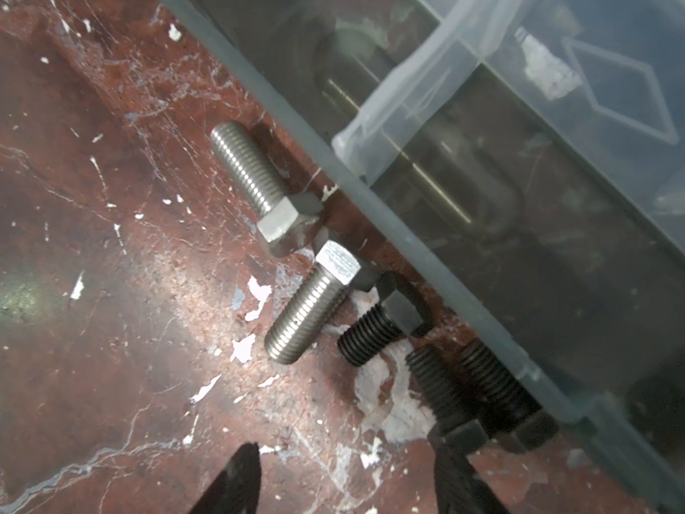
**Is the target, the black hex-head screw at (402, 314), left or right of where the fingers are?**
My answer: right.

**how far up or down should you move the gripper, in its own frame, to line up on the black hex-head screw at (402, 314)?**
Offset is 0.028 m up.

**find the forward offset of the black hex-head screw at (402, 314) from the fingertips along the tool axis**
Looks like 0.027 m.

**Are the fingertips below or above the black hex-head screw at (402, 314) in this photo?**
In the photo, the fingertips are below the black hex-head screw at (402, 314).

